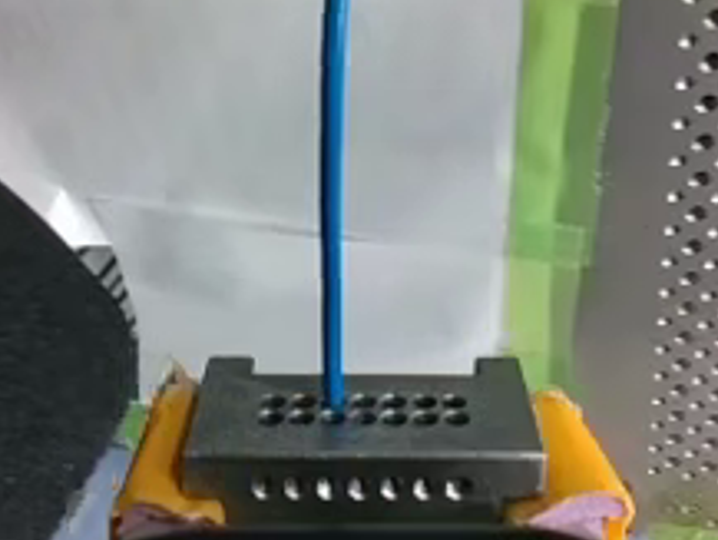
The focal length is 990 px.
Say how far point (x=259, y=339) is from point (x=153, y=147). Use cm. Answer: 14.5 cm
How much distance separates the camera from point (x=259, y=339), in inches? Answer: 25.6 in
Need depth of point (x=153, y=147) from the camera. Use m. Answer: 0.584 m
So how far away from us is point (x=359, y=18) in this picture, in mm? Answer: 476 mm
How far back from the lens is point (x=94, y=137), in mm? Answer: 594 mm
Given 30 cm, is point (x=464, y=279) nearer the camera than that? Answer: nope
